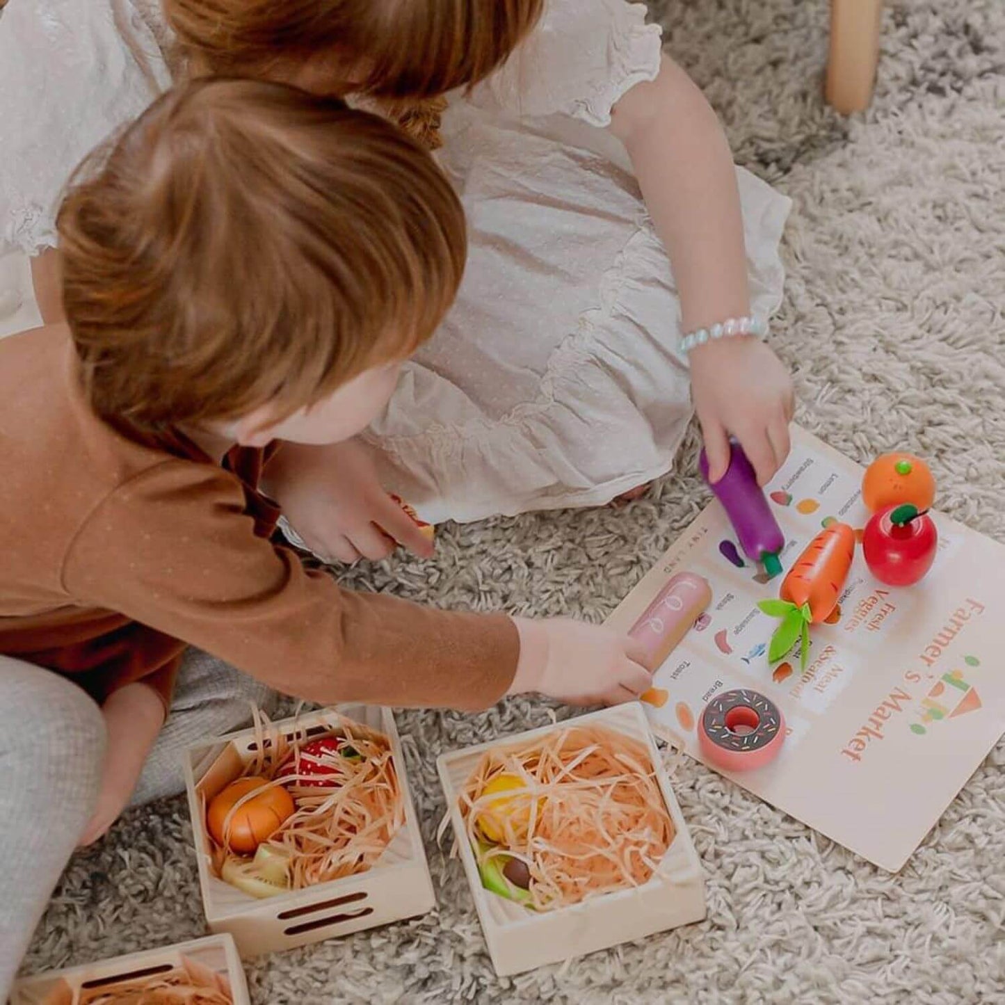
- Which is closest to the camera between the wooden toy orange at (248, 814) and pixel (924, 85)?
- The wooden toy orange at (248, 814)
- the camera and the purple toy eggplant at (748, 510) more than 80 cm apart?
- Yes
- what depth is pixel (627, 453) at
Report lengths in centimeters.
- 129.6 cm
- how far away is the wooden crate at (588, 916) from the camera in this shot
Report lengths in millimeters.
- 1148 mm
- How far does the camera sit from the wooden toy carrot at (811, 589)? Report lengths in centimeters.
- 123.4 cm
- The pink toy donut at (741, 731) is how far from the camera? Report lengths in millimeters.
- 1222 mm
